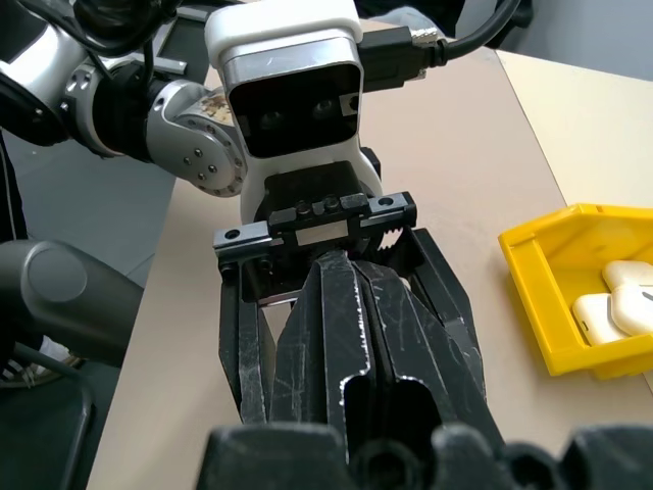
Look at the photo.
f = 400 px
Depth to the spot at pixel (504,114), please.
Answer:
48.3cm
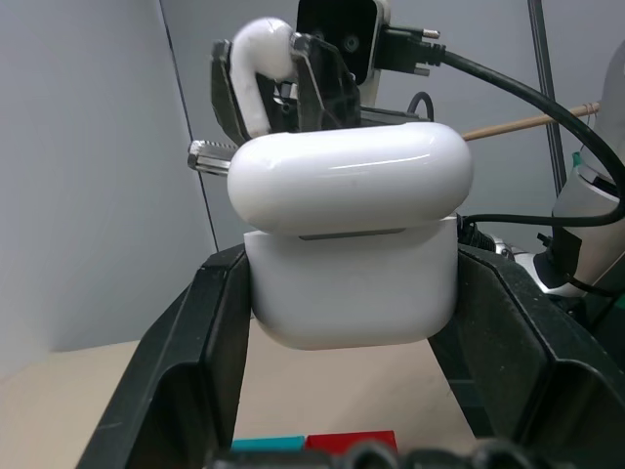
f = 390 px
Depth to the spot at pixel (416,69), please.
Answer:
19.6cm
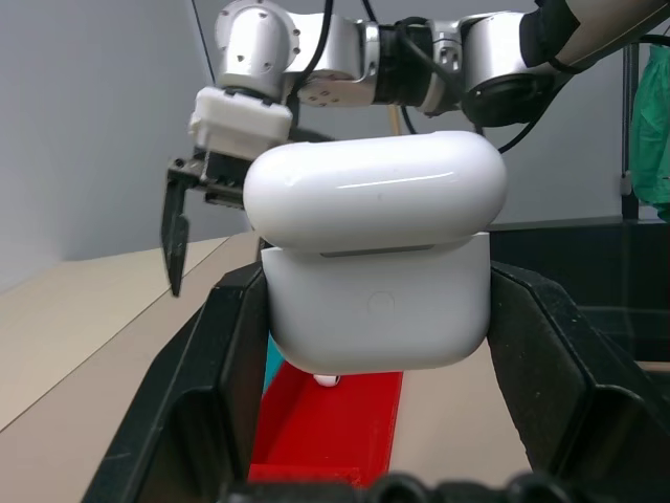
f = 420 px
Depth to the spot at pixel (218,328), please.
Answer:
7.0cm
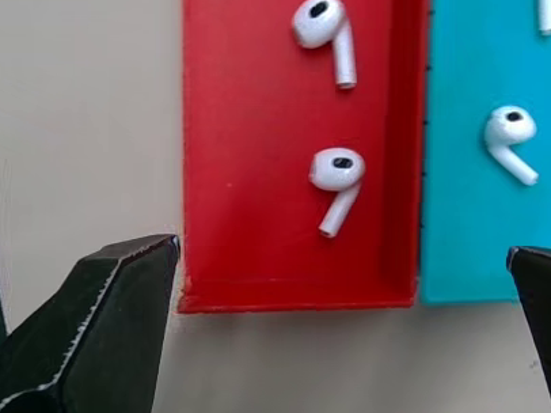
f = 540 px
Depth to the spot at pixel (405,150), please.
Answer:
16.6cm
